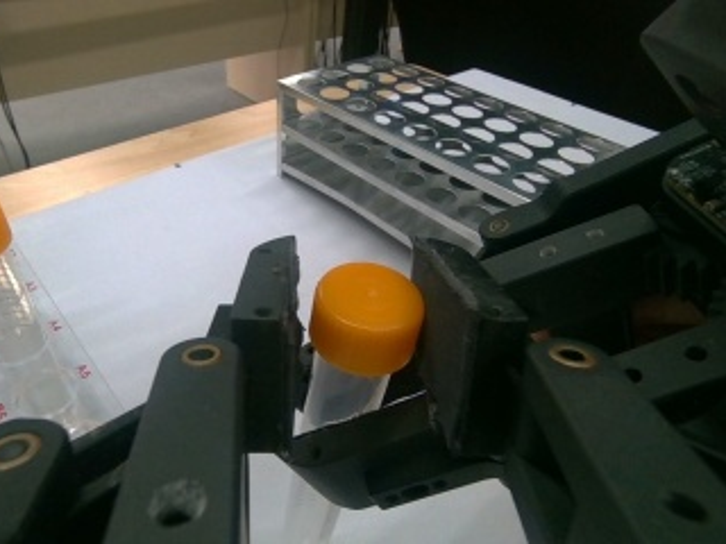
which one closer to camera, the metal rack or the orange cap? the orange cap
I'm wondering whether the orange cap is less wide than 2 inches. yes
